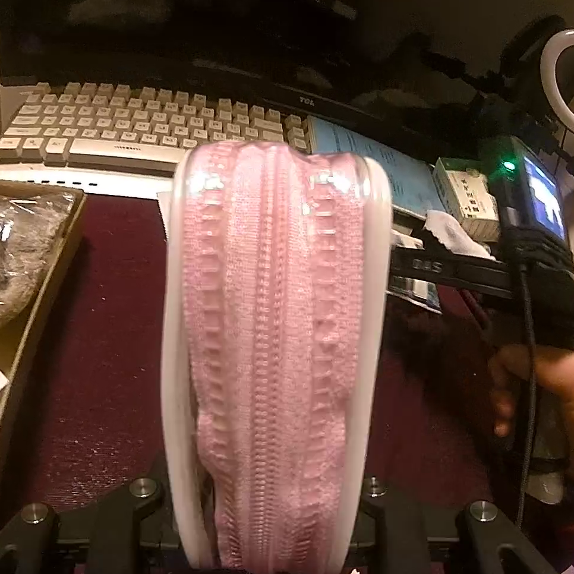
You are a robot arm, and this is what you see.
Determine whether the pink zippered pouch seen at column 271, row 308 is narrower than 80 mm.

yes

camera to the maroon cloth seen at column 105, row 349 distance pls

roughly 189 mm

Which of the pink zippered pouch seen at column 271, row 308 or the cardboard box seen at column 46, row 290 is the shorter distance from the camera?

the pink zippered pouch

